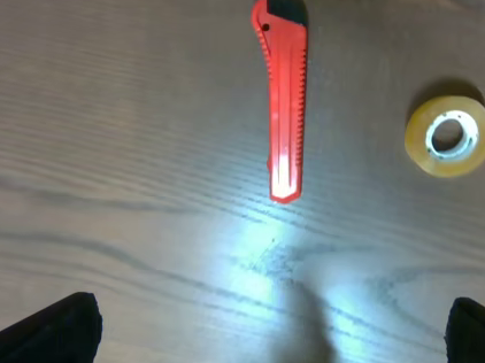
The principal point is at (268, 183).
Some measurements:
How far is the red box cutter from the fingertips along the camera's axes (x right, y down, z forward)? Express x, y, z in inches as the signed offset from the fingertips to it.
(0.3, -5.8, 6.0)
Suppose the fingertips of the gripper sit at the origin. Along the camera axes, x right, y down, z forward, where is the yellow tape roll, in inches?
(5.1, -1.9, 6.5)
